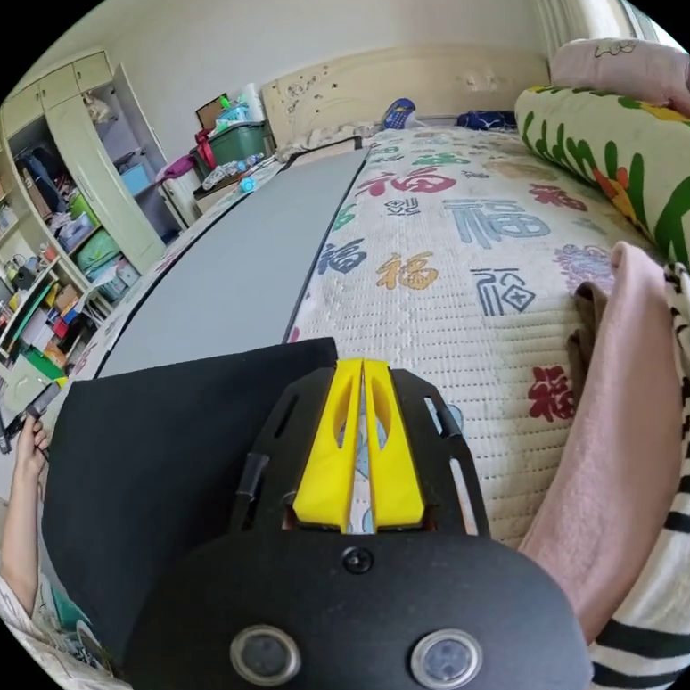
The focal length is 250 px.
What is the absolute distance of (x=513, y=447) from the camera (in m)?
0.179

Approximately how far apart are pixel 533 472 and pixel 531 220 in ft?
1.539

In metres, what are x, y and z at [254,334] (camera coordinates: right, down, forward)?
(-0.134, -0.017, 0.363)

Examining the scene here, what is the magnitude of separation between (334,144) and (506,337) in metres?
2.078

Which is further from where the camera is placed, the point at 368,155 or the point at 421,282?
the point at 368,155

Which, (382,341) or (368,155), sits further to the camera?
(368,155)

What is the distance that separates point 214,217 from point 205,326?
3.471ft

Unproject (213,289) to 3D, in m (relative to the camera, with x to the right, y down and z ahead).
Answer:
(-0.285, -0.124, 0.504)

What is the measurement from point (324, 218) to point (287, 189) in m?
0.530

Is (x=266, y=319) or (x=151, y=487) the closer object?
(x=151, y=487)

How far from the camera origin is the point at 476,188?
1.706ft

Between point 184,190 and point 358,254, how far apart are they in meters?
3.099

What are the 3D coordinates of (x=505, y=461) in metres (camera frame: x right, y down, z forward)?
(0.138, 0.098, 0.175)

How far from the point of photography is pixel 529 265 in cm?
30.5

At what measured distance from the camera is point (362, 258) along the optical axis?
0.413 m

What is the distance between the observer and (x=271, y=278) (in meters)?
0.453

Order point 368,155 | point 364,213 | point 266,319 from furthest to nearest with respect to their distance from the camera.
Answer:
point 368,155, point 364,213, point 266,319

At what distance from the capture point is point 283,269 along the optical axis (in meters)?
0.460

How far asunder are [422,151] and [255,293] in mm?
1024

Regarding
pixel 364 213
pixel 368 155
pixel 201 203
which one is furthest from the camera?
pixel 201 203

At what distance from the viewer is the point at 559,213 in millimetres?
384

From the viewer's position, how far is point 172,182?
213.5 cm

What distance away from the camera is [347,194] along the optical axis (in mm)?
678
